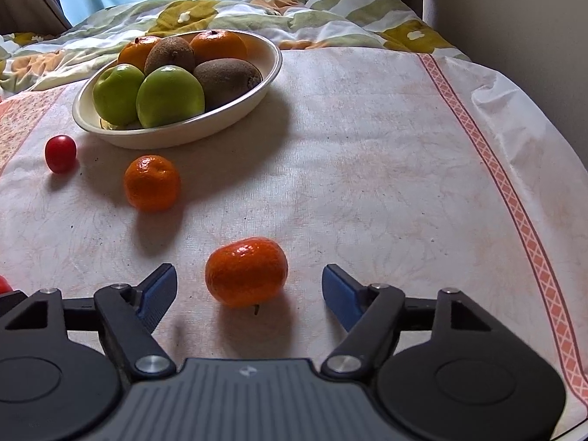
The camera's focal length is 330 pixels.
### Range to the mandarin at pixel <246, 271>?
14.3 centimeters

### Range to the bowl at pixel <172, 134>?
22.6 centimeters

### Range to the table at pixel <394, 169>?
21.4 centimeters

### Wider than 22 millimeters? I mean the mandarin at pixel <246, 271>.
yep

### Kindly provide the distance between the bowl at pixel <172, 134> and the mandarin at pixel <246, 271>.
12.5 centimeters

